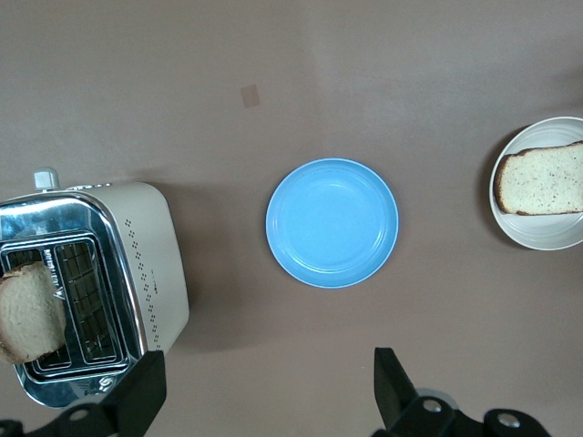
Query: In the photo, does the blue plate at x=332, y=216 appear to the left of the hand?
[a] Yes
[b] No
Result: b
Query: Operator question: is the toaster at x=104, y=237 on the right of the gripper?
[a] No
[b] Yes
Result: a
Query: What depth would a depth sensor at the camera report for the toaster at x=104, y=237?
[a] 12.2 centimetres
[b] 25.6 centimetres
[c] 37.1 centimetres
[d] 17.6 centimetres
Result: c
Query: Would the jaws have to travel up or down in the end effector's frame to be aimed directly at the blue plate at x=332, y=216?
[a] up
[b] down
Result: a
